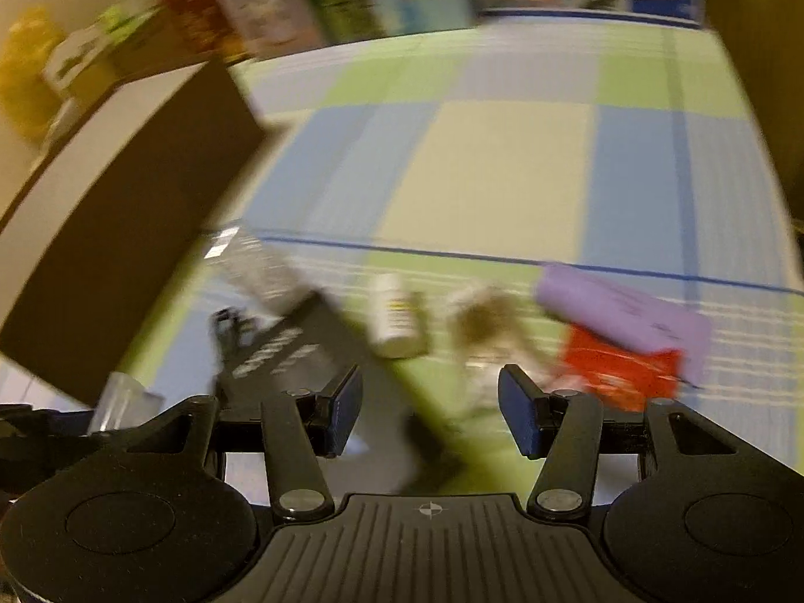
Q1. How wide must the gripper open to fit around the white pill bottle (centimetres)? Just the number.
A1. 2.9

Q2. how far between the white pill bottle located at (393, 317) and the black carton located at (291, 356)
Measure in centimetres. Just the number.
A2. 6.2

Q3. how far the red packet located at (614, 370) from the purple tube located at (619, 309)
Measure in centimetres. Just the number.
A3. 3.9

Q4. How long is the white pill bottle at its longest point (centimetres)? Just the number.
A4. 5.3

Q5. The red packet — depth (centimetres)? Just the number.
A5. 19.7

